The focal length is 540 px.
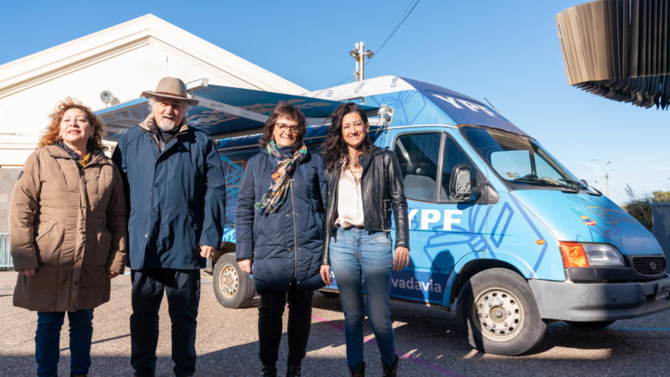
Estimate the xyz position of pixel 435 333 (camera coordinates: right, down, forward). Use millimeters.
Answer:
(1114, 1604, 5918)

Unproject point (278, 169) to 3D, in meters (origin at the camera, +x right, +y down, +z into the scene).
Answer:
(-0.39, -0.13, 3.72)

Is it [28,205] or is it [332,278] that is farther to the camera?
[332,278]

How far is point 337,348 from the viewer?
5.20m

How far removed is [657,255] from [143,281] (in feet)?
14.5

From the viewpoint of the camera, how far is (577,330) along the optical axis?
6141 millimetres

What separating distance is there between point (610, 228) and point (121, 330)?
5.04 metres

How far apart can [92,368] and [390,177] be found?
2943mm

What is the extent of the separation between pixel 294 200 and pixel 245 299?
3.74m

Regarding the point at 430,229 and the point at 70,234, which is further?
the point at 430,229

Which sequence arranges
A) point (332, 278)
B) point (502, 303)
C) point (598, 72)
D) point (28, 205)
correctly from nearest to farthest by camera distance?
point (28, 205) < point (502, 303) < point (332, 278) < point (598, 72)

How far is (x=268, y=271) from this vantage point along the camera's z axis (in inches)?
143

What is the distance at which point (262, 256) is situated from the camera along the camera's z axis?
3.67 m

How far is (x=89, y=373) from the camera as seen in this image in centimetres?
427

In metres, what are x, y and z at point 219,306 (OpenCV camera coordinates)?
(-1.64, 1.66, 7.56)

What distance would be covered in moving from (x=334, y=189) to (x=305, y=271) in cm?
59

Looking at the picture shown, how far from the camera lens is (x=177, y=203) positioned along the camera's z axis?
11.8 ft

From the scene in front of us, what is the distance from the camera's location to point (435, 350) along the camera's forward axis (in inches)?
204

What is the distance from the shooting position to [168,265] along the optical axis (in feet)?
11.5

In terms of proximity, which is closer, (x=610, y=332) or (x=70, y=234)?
(x=70, y=234)

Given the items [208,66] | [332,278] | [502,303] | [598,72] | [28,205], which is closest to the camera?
[28,205]

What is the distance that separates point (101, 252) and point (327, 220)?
5.05 feet

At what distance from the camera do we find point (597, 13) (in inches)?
276
